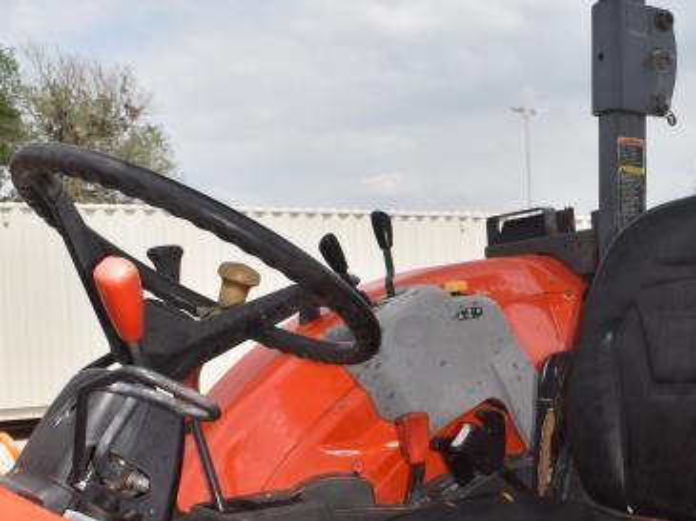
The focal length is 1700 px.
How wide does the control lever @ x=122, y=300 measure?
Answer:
0.04 m.
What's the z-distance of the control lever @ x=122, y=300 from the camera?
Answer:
1.66 m.
